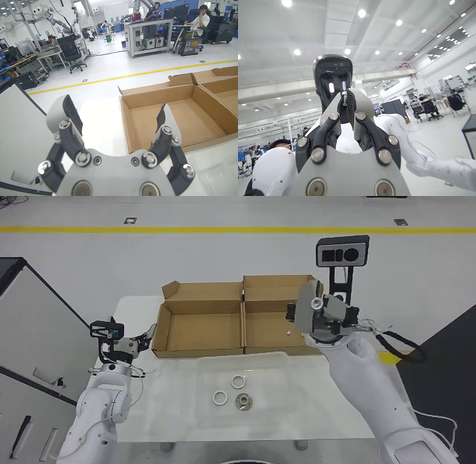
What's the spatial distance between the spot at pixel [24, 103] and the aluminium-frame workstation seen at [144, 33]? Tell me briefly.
It's about 339 centimeters.
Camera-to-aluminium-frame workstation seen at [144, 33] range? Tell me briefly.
Close to 271 centimeters.
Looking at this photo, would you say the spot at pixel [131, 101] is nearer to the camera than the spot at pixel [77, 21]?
Yes
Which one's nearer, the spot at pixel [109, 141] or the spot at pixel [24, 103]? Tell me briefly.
The spot at pixel [109, 141], it seems.
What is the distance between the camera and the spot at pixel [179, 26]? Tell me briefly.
Roughly 216 centimeters.
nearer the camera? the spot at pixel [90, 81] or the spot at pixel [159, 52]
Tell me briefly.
It looks like the spot at pixel [90, 81] is nearer.
